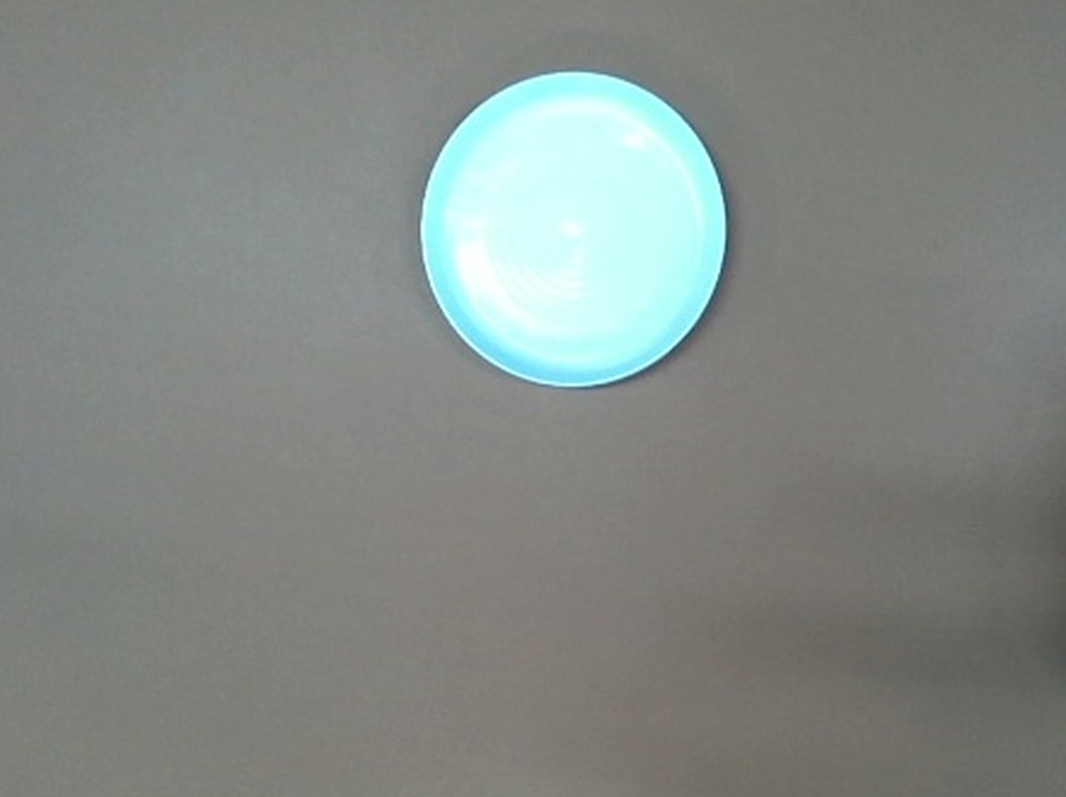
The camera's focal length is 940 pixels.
For a 300 mm opening, is the blue plate at column 574, row 216 narrow enough? (Y/N)
Y

Need depth of the blue plate at column 574, row 216 from the camera.
~574 mm

